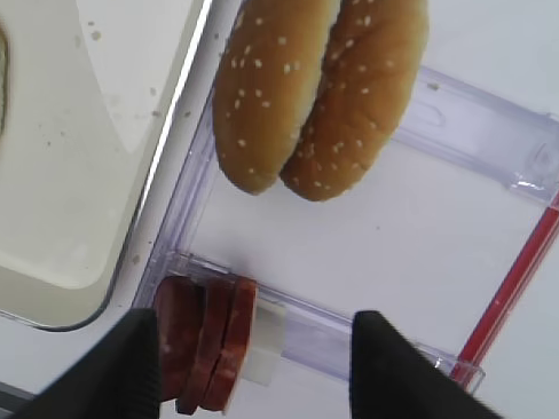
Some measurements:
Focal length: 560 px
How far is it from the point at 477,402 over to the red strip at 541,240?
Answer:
22cm
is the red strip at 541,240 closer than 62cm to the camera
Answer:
yep
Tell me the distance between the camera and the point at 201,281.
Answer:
26cm
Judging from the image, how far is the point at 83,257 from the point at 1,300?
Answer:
4cm
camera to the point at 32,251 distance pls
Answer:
28cm
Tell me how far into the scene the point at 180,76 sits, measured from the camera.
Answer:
23cm
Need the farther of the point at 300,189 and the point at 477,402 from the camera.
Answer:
the point at 300,189
